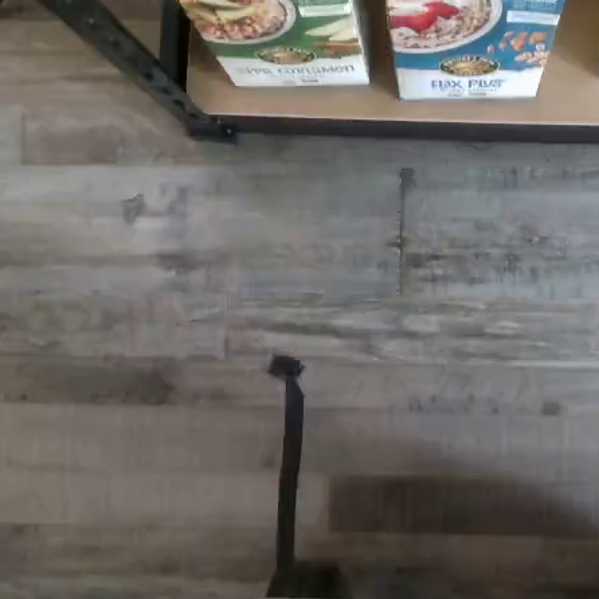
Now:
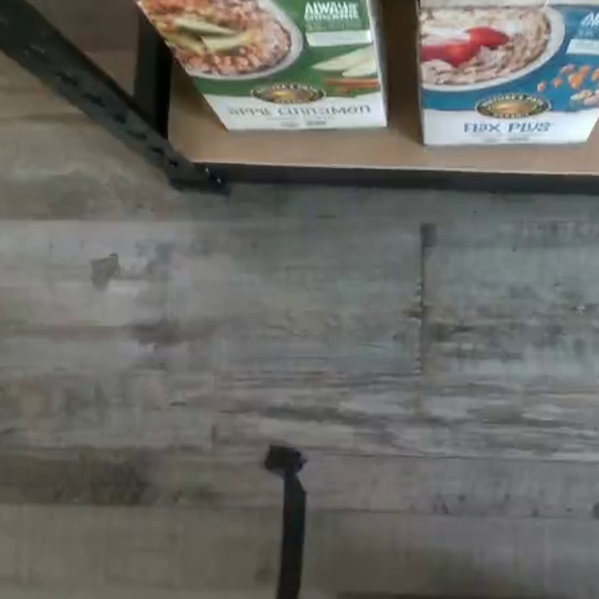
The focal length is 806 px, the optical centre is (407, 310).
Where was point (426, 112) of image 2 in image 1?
[399, 71]
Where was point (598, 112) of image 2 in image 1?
[540, 70]
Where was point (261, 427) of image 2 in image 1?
[266, 340]
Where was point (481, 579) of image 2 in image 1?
[449, 464]
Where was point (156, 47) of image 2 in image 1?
[177, 18]
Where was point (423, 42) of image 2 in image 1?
[391, 13]
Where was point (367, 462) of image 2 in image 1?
[355, 369]
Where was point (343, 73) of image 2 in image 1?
[329, 38]
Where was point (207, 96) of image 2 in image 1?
[220, 58]
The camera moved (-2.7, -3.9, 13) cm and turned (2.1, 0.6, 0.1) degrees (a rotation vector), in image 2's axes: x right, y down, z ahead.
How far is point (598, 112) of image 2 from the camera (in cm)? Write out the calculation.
Same point in image 1: (540, 70)
Lens distortion: small
Without the rotation = (540, 70) rotated by (-2.1, -0.6, -0.1) degrees = (530, 102)
Shift in x = 530 − 598 = -68 px
Pixels from centre = 530 − 407 = 123 px
Depth = (focal length × move right − pixels from centre × move ahead) ÷ shift = (806 × (-2.7) − 123 × 13) ÷ (-68) = (-2176.2 − 1599) ÷ (-68) = -3775.2 ÷ (-68) = 55.5 cm
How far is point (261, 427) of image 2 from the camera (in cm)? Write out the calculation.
Same point in image 1: (266, 340)
Lens distortion: small
Without the rotation = (266, 340) rotated by (-2.1, -0.6, -0.1) degrees = (257, 370)
Shift in y = 370 − 427 = -57 px
Pixels from centre = 370 − 310 = 60 px
Depth = (focal length × move down − pixels from centre × move ahead) ÷ shift = (806 × (-3.9) − 60 × 13) ÷ (-57) = (-3143.4 − 780) ÷ (-57) = -3923.4 ÷ (-57) = 68.8 cm
